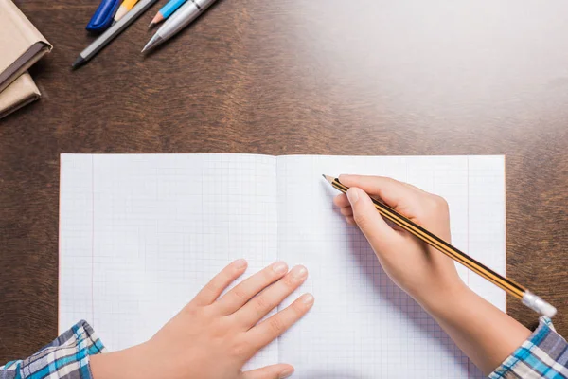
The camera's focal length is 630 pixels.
(1) Depth to the yellow pencil at (x=456, y=255), please. Use centimetres. Leave out the unit.
Solution: 42.1
(2) Depth to the point at (x=389, y=309), please. Use centimetres. Leave out the unit.
Solution: 49.9
(3) Depth to the blank notebook page at (x=157, y=236), please. Use centimetres. Leave out the unit.
Solution: 50.2
(4) Depth to the point at (x=205, y=259), please. Use centimetres. Leave out the unit.
Solution: 49.9
(5) Depth to the point at (x=251, y=173), please. Use centimetres. Leave out the unit.
Solution: 49.5
(6) Depth to the point at (x=470, y=241), please. Use centimetres. Leave out the unit.
Solution: 49.6
(7) If you measured straight from the yellow pencil at (x=456, y=255) to the blank notebook page at (x=157, y=236) with a ruler, what would you get in centimetres? Leave out the unit.
Solution: 23.2
(8) How far apart are the point at (x=251, y=173) and the point at (x=205, y=259) in real space, point to point in centimetres? Leave out the unit.
Solution: 7.7
